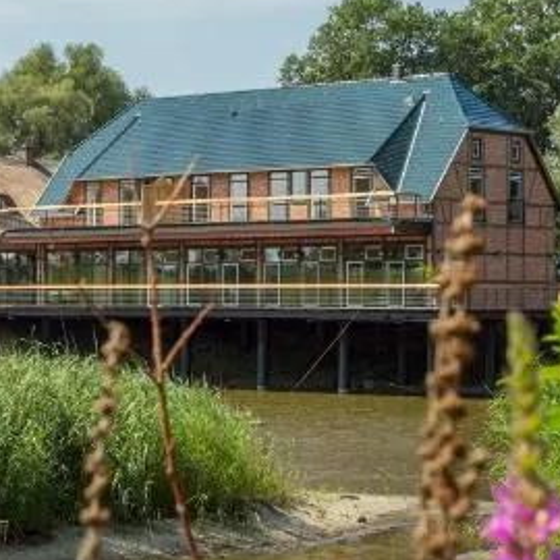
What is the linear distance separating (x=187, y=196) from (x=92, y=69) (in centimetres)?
2564

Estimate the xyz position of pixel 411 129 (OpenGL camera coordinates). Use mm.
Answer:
(3663, 4187, -48475)

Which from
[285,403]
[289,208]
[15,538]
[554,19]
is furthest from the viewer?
[554,19]

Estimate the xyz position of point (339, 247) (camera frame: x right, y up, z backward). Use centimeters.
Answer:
(155, 84, -4565)

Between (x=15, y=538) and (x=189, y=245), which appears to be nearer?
(x=15, y=538)

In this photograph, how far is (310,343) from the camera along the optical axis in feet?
154

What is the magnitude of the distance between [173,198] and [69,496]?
54.0 feet

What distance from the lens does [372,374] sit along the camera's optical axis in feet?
148

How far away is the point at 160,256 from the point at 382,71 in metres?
20.9

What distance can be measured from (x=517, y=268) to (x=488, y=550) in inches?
1173

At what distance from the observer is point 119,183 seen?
2096 inches

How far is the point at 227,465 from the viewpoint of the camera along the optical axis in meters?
19.5

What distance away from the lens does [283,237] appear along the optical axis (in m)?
46.5

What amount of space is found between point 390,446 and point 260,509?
10.1 meters

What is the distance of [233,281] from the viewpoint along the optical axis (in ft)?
156

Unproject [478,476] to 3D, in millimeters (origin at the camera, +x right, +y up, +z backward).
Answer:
(179, -177, -1590)

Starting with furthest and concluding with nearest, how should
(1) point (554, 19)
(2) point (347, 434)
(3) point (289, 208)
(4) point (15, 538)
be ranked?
(1) point (554, 19) > (3) point (289, 208) > (2) point (347, 434) > (4) point (15, 538)

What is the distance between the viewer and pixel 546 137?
69368mm

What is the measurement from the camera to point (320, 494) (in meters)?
22.1

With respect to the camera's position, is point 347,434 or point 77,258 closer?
point 347,434

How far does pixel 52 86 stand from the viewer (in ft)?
248

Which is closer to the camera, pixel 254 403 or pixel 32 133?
pixel 254 403

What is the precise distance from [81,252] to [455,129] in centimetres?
1210
